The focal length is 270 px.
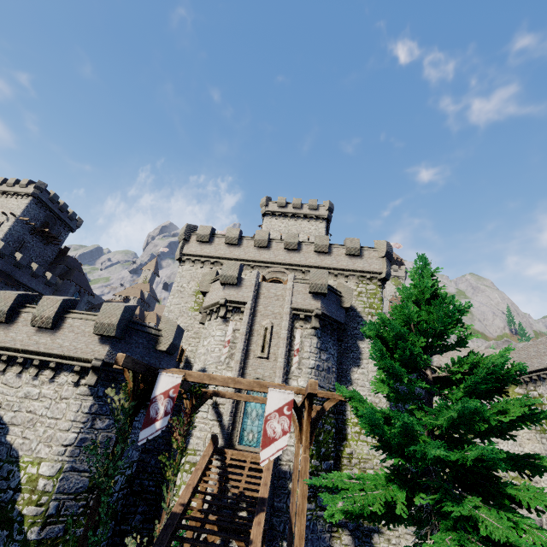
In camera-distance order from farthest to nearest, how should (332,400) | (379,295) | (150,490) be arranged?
(379,295) > (150,490) > (332,400)

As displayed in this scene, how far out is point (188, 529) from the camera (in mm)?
9508

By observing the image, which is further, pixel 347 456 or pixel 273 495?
pixel 347 456

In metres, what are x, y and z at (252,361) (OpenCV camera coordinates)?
(-1.45, 6.14, 18.98)

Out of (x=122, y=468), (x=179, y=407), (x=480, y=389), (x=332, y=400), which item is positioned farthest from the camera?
(x=179, y=407)

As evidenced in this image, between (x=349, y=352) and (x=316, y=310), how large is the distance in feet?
17.7

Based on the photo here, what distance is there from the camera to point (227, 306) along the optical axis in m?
20.8

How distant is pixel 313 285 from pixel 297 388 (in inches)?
473

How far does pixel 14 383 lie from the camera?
15062 millimetres

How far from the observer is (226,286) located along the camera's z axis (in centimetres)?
2147

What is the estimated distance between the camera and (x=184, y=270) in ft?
88.3

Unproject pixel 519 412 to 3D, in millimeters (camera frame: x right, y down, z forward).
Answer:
(5163, 2918, 5746)

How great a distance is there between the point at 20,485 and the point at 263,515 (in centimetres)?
1180

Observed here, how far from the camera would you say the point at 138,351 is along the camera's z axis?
16.4 metres

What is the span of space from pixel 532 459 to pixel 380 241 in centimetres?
2211

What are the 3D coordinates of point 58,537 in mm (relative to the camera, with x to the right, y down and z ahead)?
(-9800, 12021, 12469)

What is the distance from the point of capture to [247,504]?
1523cm

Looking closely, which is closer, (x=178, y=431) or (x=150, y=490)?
(x=178, y=431)

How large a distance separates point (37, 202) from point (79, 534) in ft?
181

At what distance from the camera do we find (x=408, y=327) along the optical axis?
27.6ft

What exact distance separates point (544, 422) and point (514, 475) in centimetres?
539

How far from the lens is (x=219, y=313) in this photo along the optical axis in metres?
20.7

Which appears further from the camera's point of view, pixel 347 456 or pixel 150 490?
pixel 347 456
